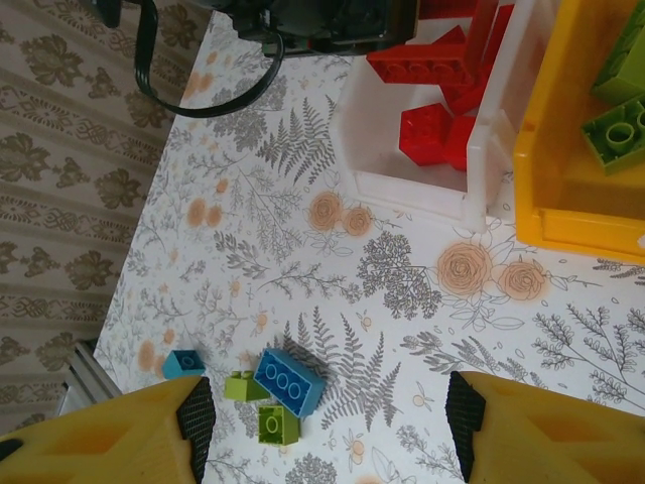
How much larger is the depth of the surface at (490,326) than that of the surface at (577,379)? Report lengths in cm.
The surface at (490,326) is 3.7 centimetres farther back.

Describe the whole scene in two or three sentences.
A gripper with yellow fingers is above a surface covered in a pattern of flowers and ferns, where a few blue and green toy bricks lie loose. Farther back, a white bin holds red bricks and a yellow bin holds green ones. Patterned wallpaper is visible on the left, and a dark device with a looping black cable is at the top.

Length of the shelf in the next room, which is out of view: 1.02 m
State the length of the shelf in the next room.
The shelf in the next room is 1.02 m long.

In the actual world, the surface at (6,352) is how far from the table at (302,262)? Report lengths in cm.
Looks like 51.5 centimetres.

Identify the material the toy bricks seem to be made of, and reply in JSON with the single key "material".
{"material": "plastic"}

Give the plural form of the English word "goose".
Geese

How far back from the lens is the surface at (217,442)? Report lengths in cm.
Maybe 41.1 centimetres.

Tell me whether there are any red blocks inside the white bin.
Yes, there are red blocks inside the white bin.

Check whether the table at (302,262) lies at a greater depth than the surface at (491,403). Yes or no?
yes

